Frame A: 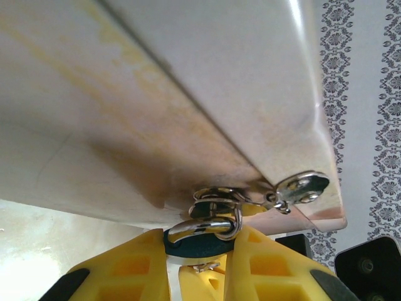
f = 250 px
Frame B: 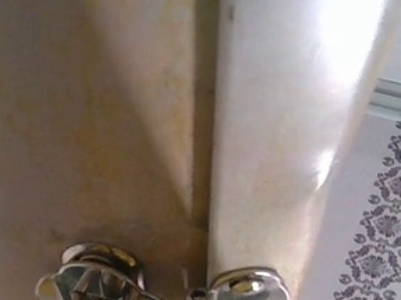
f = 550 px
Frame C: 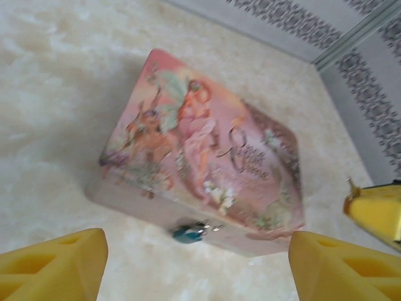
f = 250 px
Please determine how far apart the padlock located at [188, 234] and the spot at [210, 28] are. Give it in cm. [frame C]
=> 47 cm
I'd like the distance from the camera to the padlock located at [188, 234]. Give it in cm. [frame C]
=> 26 cm
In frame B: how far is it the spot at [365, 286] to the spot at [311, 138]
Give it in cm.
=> 73 cm
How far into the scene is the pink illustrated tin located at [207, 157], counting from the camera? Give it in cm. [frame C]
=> 26 cm
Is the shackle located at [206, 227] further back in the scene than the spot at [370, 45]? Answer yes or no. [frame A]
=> no
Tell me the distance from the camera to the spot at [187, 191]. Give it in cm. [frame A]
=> 7 cm
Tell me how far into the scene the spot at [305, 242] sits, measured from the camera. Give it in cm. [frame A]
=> 18 cm
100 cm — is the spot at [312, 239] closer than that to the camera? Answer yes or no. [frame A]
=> yes
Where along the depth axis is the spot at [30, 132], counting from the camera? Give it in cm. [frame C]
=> 26 cm
